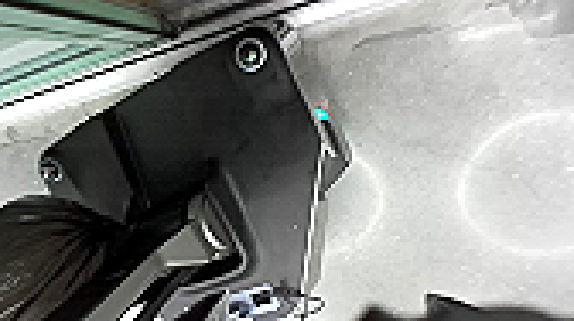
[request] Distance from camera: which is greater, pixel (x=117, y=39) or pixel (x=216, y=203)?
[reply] pixel (x=117, y=39)
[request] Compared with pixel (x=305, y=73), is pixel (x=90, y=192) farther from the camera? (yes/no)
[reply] no
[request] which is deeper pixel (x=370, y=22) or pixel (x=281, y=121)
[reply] pixel (x=370, y=22)
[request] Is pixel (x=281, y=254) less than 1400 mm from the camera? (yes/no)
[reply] yes
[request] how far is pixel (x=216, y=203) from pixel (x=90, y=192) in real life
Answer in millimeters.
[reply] 327 mm
